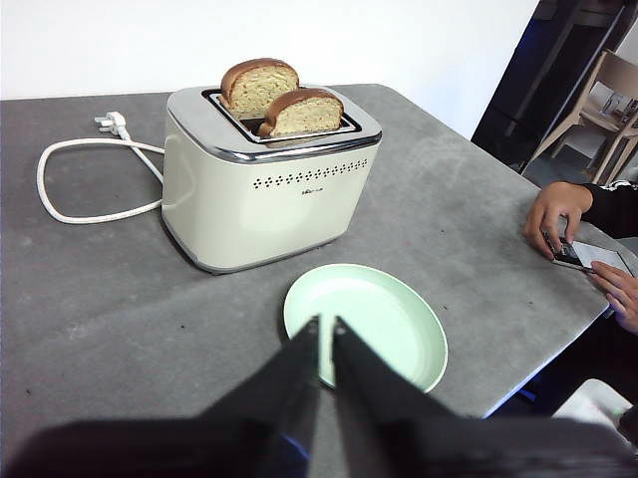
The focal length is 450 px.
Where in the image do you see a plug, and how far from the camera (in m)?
(112,122), 0.714 m

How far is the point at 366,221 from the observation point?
733 mm

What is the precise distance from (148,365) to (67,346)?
0.257ft

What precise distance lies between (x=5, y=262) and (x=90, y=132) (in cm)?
29.7

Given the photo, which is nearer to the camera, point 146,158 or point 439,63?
point 146,158

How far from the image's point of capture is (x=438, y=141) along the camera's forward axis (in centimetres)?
105.8

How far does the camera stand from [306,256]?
2.063 ft

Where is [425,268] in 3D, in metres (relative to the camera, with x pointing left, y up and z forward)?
(-0.149, -0.043, 0.683)

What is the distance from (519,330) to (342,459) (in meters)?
0.338

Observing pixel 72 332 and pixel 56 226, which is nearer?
pixel 72 332

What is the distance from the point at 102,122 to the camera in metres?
0.714

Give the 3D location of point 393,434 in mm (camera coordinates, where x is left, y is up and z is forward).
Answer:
(-9, -27, 63)

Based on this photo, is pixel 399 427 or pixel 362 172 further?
pixel 362 172

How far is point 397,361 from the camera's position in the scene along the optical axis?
1.718 ft

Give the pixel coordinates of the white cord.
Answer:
[41, 177]

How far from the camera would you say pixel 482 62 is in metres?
1.542

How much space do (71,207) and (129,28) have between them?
37.2 centimetres

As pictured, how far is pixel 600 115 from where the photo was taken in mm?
2967

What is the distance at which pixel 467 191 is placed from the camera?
2.972ft
